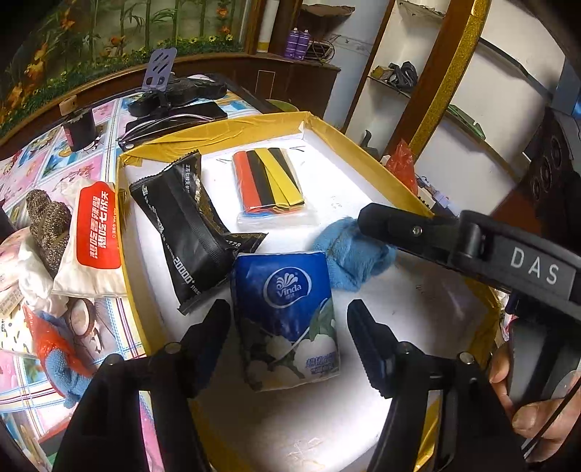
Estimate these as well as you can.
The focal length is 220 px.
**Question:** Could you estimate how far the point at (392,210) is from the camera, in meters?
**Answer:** Its depth is about 0.108 meters.

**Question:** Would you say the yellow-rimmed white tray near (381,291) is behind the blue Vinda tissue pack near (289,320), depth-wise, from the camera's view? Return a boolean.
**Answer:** true

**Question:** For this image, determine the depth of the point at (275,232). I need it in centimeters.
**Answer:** That's 18.6 centimeters.

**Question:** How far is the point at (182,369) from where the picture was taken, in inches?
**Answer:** Around 2.6 inches.

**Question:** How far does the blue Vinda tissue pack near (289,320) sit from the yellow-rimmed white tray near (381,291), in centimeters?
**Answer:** ~9.8 centimeters

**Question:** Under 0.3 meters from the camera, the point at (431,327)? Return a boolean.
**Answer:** true

